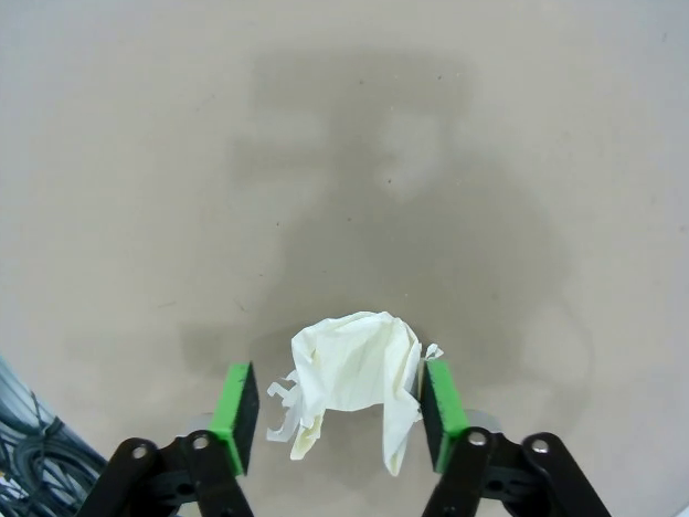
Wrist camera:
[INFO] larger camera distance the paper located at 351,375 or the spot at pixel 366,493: the spot at pixel 366,493
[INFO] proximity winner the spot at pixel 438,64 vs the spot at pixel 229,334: the spot at pixel 438,64
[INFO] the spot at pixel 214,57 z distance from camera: 12.8cm
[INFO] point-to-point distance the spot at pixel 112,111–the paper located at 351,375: 13.9cm
